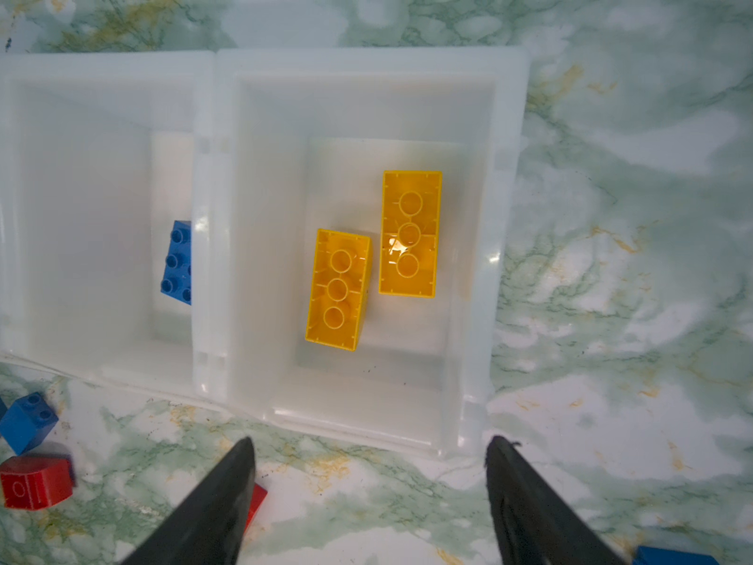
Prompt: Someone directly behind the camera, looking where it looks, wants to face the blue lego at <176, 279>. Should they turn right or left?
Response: left

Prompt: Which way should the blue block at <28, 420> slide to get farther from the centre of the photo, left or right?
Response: left

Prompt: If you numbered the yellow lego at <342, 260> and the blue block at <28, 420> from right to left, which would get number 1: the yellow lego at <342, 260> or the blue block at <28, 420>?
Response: the yellow lego

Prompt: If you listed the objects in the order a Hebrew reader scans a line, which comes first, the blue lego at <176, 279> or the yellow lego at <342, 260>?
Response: the yellow lego

